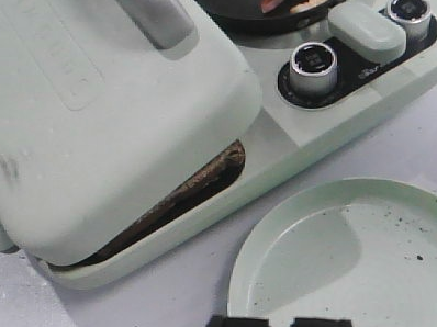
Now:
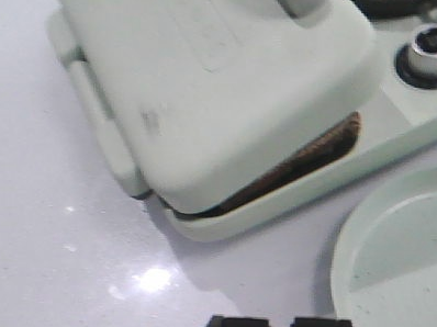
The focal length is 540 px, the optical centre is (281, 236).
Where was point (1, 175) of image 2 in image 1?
out of view
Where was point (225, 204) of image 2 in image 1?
[104, 251]
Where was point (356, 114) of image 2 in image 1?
[237, 143]
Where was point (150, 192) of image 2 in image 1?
[17, 248]
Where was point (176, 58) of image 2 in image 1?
[31, 95]
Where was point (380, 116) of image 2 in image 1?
[264, 139]
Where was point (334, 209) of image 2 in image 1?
[229, 234]
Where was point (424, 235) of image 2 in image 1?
[321, 254]
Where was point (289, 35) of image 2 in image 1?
[154, 66]
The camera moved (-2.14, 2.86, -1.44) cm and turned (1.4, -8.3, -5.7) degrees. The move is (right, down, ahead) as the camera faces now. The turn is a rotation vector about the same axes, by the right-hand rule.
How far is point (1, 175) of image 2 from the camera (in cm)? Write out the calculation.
In image 1: out of view, so can't triangulate
Depth by eye ≈ 46.6 cm
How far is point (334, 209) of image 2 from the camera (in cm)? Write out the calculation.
In image 1: (229, 234)
Lens distortion: small
Without the rotation = (229, 234) rotated by (-1.4, 8.3, 5.7) degrees = (307, 246)
Disparity in y = 246 - 209 = 37 px
Pixels from centre = 246 - 236 = 10 px
Depth = (focal length · move down - pixels from centre · move ahead) / disparity = (540 · 2.86 - 10 · (-1.44)) / 37 = (1544.4 - (-14.4)) / 37 = 1558.8 / 37 = 42.1 cm
